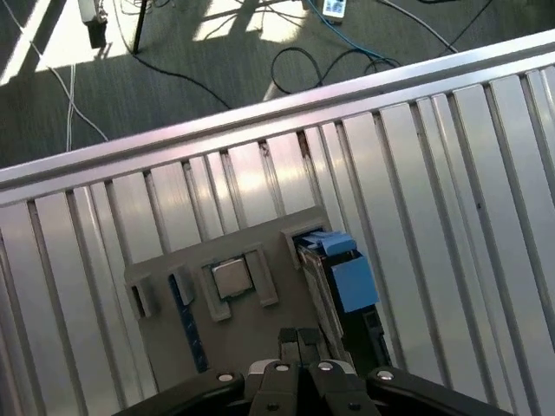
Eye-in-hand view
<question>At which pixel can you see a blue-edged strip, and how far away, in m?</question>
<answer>(x=186, y=317), 0.32 m</answer>
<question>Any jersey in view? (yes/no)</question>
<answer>no</answer>
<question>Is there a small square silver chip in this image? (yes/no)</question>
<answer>yes</answer>
